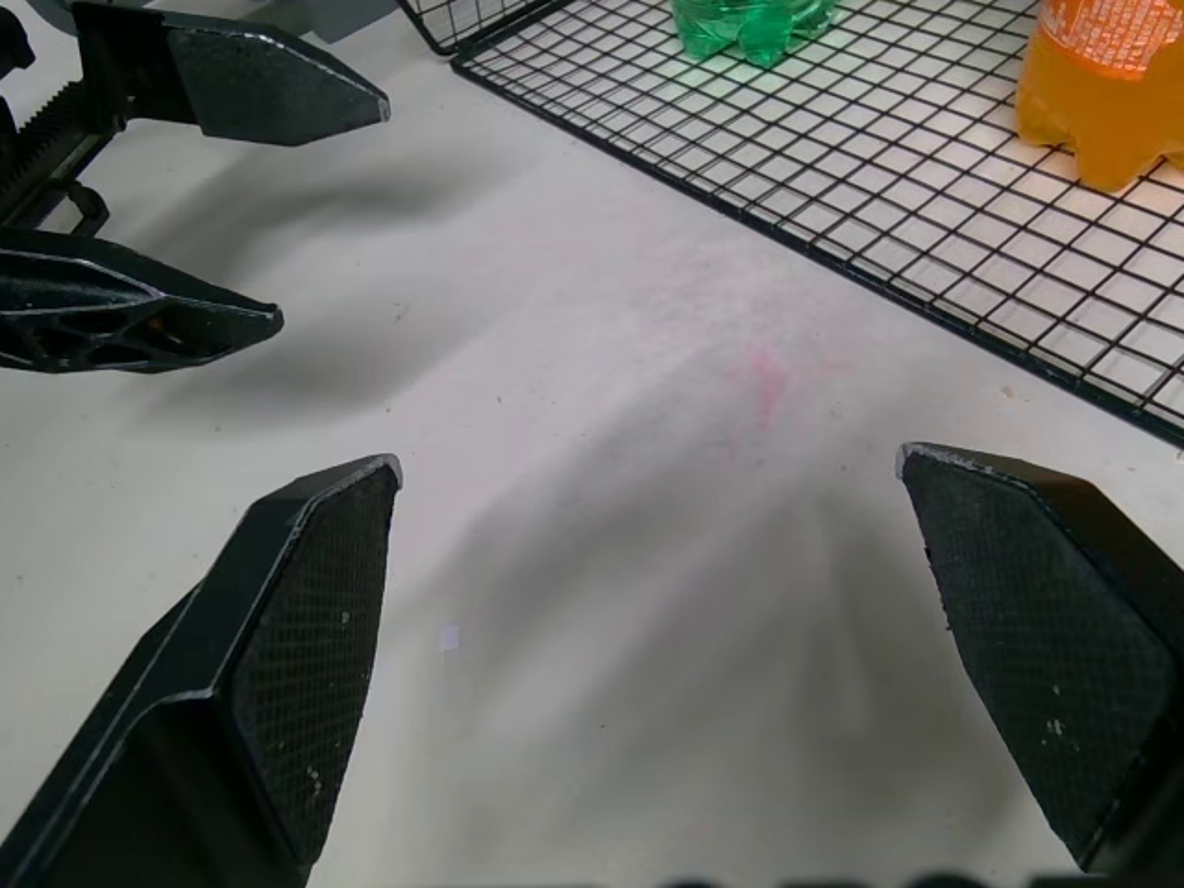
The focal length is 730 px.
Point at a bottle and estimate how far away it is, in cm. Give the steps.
Location: (766, 28)
Edge pixels: (679, 34), (818, 34)
Size in pixels = 818 − 679 = 139 px
Real size ≈ 5.0 cm
Depth = focal length × real size / size in pixels = 730 × 5.0 / 139 = 26.3 cm
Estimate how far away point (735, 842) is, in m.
0.117
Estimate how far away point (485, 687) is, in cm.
14.1
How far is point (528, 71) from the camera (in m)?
0.292
